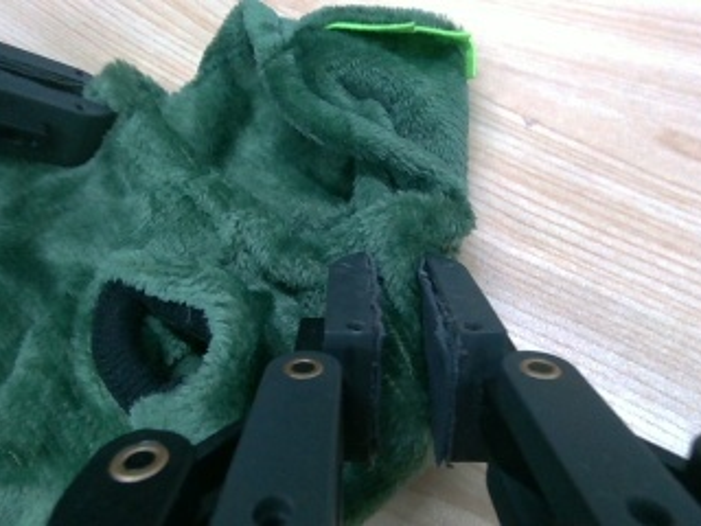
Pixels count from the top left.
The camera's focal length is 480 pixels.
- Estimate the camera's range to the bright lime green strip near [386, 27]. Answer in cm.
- About 12.6 centimeters.
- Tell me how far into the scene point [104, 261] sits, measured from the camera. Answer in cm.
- The depth is 10.5 centimeters.
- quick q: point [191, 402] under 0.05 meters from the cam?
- no
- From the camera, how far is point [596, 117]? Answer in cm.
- Close to 13.9 centimeters.
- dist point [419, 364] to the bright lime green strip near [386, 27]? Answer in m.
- I'd say 0.090 meters.
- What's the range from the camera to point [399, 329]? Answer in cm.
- 9.2 centimeters, roughly.
